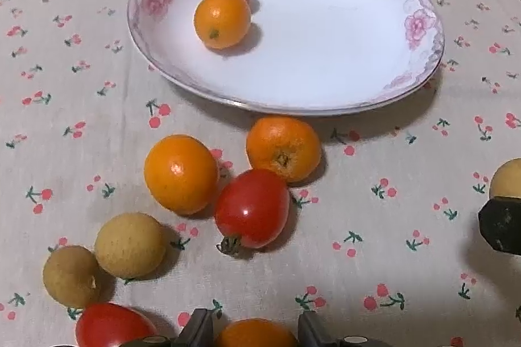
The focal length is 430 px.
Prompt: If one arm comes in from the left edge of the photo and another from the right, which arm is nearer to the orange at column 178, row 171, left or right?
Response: left

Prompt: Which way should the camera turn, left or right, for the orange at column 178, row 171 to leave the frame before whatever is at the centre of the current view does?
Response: right

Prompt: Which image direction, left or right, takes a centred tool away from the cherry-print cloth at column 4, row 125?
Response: right

